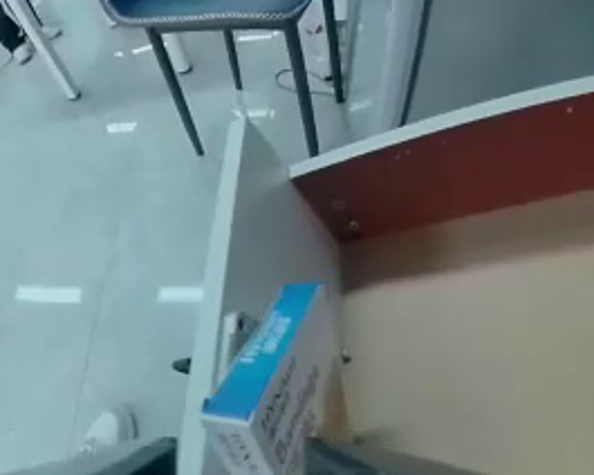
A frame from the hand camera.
**From this vantage point, how far off is pixel (409,12)? Roughly is fine.**
Approximately 46 centimetres

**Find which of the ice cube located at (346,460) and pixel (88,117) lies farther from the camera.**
This image doesn't seem to have an ice cube in it.

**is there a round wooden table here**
No

